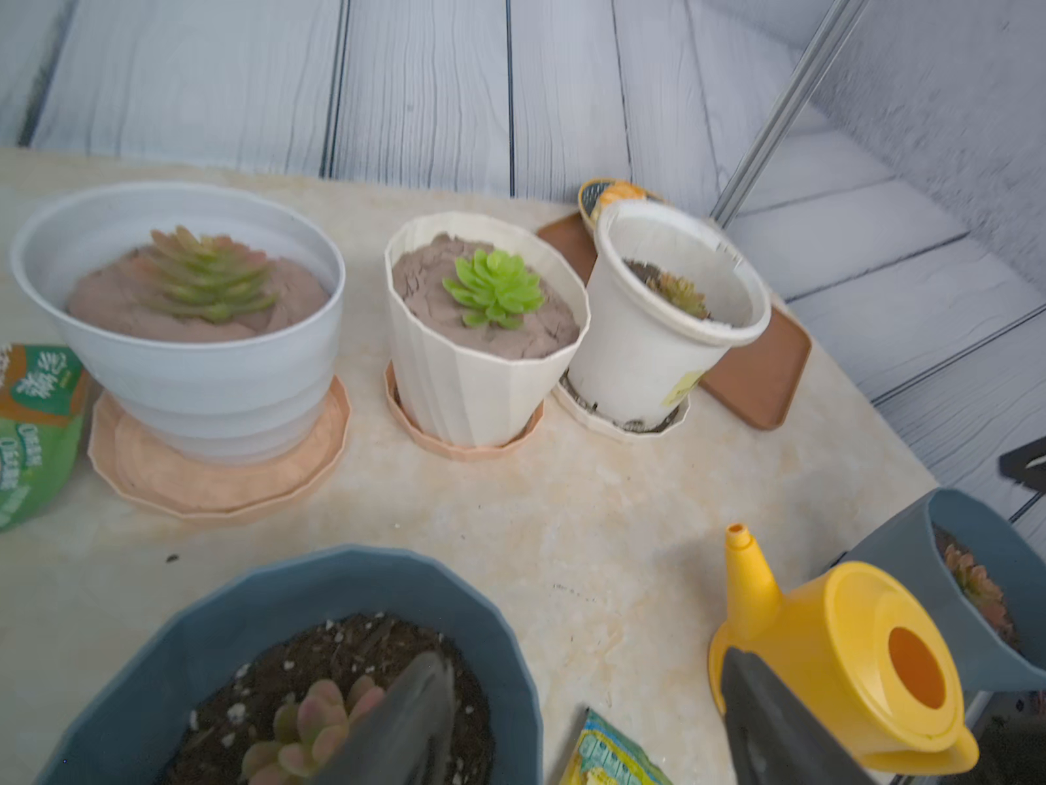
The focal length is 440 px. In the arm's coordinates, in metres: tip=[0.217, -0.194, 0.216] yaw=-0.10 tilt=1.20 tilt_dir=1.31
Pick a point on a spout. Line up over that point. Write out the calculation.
Spout: pixel (753, 595)
Going straight down, the gripper lands at: (431, 755)
Gap right in the picture ~ 0.172 m
Gap up in the picture ~ 0.076 m
Picture right, in the arm's axes = (cos(yaw), sin(yaw)) = (cos(-0.10), sin(-0.10)) = (0.995, -0.100)
Picture up, in the arm's axes = (-sin(yaw), cos(yaw)) = (0.100, 0.995)
Move = gap right * picture right + gap up * picture up = 0.172 * (0.995, -0.100) + 0.076 * (0.100, 0.995) = (0.179, 0.058) m
New position = tip + move = (0.217, -0.194) + (0.179, 0.058) = (0.396, -0.136) m
Length of the move = sqrt(0.179**2 + 0.058**2) = 0.188 m
Lined up to begin with (within 0.02 m)? 0.188 >= 0.02, so no
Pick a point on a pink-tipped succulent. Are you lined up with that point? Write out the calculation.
Pink-tipped succulent: pixel (313, 726)
Going straight down, the gripper lands at: (431, 755)
Gap right in the picture ~ -0.057 m
Gap up in the picture ~ 0.001 m
Picture right, in the arm's axes = (cos(yaw), sin(yaw)) = (cos(-0.10), sin(-0.10)) = (0.995, -0.100)
Picture up, in the arm's axes = (-sin(yaw), cos(yaw)) = (0.100, 0.995)
Move = gap right * picture right + gap up * picture up = -0.057 * (0.995, -0.100) + 0.001 * (0.100, 0.995) = (-0.057, 0.007) m
New position = tip + move = (0.217, -0.194) + (-0.057, 0.007) = (0.160, -0.187) m
Length of the move = sqrt((-0.057)**2 + 0.007**2) = 0.057 m
Lined up (within 0.02 m)? 0.057 >= 0.02, so no
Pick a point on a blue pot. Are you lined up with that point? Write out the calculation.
Blue pot: pixel (121, 740)
Going straight down, the gripper lands at: (431, 755)
Gap right in the picture ~ -0.109 m
Gap up in the picture ~ -0.006 m, ignoring height (the point only appears above the landing spot because of the viewpoint)
Picture right, in the arm's axes = (cos(yaw), sin(yaw)) = (cos(-0.10), sin(-0.10)) = (0.995, -0.100)
Picture up, in the arm's axes = (-sin(yaw), cos(yaw)) = (0.100, 0.995)
Move = gap right * picture right + gap up * picture up = -0.109 * (0.995, -0.100) + (-0.006) * (0.100, 0.995) = (-0.109, 0.005) m
New position = tip + move = (0.217, -0.194) + (-0.109, 0.005) = (0.108, -0.189) m
Length of the move = sqrt((-0.109)**2 + 0.005**2) = 0.109 m
Lined up (within 0.02 m)? 0.109 >= 0.02, so no
